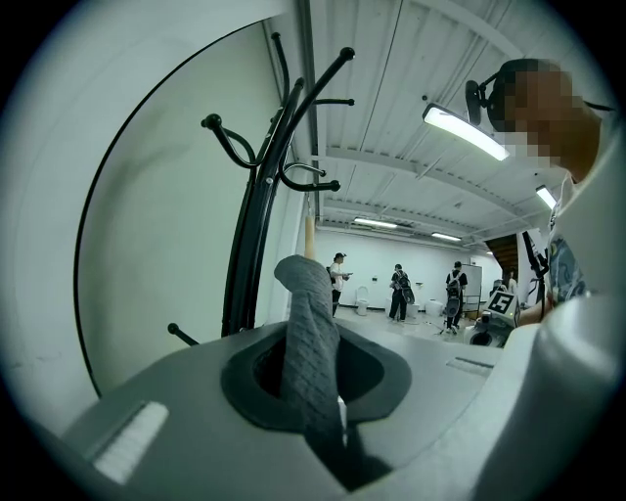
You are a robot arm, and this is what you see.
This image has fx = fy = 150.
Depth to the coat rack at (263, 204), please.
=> 219 mm
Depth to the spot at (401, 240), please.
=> 3990 mm
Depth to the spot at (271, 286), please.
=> 1625 mm
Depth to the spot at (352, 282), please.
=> 4044 mm
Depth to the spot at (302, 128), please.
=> 1253 mm
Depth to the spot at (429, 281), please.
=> 3871 mm
